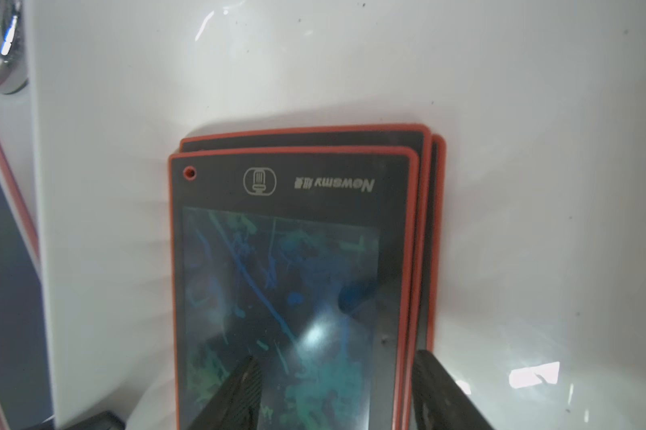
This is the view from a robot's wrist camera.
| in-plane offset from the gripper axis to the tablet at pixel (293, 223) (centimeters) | 0.7 to the left, then 3.2 up |
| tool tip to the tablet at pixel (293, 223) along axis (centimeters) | 3.9 |
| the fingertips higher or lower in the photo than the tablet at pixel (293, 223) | lower |
